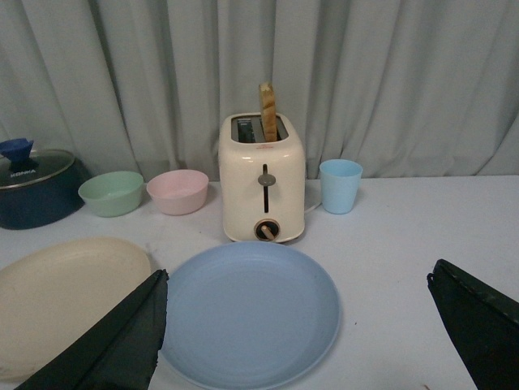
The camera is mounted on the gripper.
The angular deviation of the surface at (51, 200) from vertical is 4 deg.
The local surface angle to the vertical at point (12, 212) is 8 deg.
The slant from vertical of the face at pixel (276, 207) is 1 deg.
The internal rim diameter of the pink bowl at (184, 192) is 11.4cm.
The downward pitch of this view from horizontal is 29 deg.
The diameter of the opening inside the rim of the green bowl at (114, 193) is 11.1cm.
